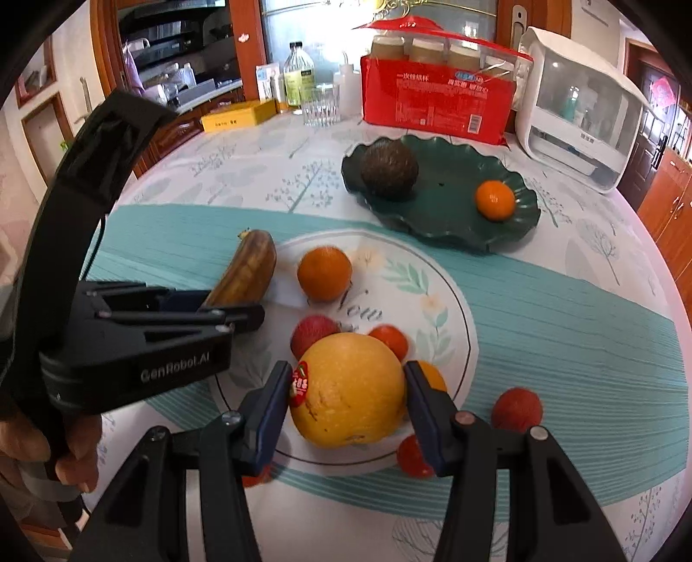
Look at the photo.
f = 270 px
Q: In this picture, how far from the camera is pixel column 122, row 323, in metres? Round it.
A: 0.08
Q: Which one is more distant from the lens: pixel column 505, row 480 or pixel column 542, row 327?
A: pixel column 542, row 327
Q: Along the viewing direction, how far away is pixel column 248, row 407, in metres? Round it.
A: 0.08
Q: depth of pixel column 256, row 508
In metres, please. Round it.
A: 0.12
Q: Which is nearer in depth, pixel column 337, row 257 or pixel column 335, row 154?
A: pixel column 337, row 257
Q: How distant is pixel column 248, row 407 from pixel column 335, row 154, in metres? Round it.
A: 0.37
